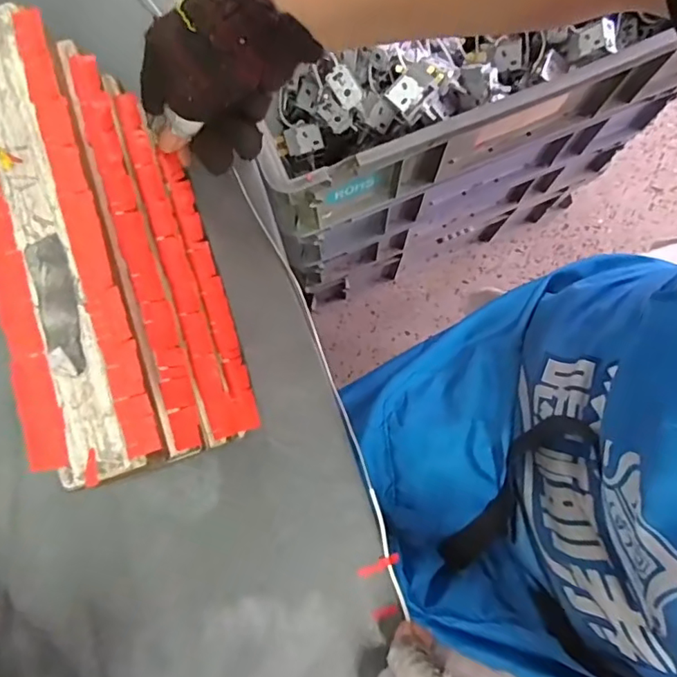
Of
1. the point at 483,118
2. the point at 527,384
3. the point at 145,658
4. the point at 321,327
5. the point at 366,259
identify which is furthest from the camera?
the point at 321,327

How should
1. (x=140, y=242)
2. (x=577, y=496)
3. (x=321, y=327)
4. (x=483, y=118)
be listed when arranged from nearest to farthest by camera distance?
(x=140, y=242) → (x=577, y=496) → (x=483, y=118) → (x=321, y=327)

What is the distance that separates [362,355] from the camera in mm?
1076

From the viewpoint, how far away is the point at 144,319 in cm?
28.5

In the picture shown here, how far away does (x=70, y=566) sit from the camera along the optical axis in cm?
34.8

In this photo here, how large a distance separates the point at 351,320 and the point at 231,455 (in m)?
0.746

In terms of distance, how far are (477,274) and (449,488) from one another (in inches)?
28.60

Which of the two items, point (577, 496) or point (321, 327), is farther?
point (321, 327)

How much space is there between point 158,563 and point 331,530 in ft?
0.373

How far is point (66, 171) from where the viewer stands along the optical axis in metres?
0.264

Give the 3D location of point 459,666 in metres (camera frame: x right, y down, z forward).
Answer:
(0.071, 0.193, 0.323)

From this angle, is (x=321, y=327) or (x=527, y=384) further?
(x=321, y=327)

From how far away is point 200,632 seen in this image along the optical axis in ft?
1.106

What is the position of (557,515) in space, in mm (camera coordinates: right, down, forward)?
(155, 125, 387)

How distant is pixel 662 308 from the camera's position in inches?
10.18

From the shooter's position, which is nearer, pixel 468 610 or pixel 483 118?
pixel 468 610

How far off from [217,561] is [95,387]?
16.4 centimetres

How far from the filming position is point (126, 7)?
42.5 centimetres

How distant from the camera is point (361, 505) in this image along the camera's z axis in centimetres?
35.5

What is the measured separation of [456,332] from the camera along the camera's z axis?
19.46 inches

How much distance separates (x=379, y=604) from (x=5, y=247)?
11.61 inches

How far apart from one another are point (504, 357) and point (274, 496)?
223 millimetres

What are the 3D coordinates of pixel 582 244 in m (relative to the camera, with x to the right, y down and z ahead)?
(0.492, -0.191, 1.096)
